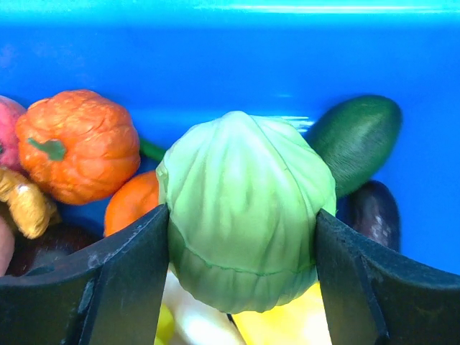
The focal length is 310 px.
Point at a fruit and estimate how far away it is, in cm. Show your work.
Pixel: (352, 136)
Edge pixels: (342, 103), (377, 169)
Span in pixels = sqrt((377 - 342)**2 + (169 - 103)**2) = 75 px
Physical span ~ 5.3 cm
Distance = focal length * physical span / span in pixels = 310 * 5.3 / 75 = 21.9 cm
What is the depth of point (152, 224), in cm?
10.5
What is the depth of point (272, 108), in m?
0.241
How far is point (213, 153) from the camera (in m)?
0.122
